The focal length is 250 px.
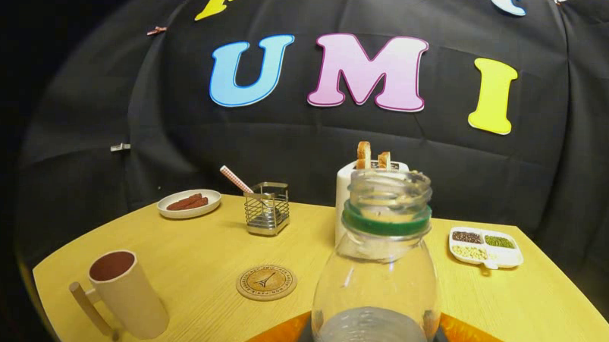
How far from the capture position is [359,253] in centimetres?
8.6

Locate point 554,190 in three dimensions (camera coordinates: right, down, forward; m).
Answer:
(0.847, 0.030, 0.539)

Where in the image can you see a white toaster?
(345,193)

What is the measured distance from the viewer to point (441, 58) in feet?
2.05

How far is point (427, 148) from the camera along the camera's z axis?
660 mm

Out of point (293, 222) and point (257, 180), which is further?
point (257, 180)

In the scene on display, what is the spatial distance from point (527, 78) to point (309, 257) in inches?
36.00

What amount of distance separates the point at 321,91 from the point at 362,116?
0.16 metres

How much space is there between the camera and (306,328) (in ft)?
0.35

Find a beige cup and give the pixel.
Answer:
[127, 296]

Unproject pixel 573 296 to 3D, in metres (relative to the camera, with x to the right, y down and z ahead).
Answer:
(0.404, 0.207, 0.157)

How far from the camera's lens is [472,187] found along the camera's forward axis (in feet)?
2.06

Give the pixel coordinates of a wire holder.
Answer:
[267,208]

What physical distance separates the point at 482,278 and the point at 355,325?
0.34 m

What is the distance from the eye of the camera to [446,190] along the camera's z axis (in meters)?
0.65

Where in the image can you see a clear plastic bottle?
[375, 287]

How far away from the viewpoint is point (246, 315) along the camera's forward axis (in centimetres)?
23.6

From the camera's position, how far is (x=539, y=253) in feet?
1.02

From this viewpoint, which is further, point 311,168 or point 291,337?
point 311,168

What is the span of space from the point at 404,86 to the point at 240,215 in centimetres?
62.2

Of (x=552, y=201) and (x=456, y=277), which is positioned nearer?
(x=456, y=277)

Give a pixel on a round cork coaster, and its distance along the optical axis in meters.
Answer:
[267,283], 0.304 meters

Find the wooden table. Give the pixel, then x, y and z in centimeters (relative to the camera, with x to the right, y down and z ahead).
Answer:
[204,258], at (-18.4, 15.8, 38.6)
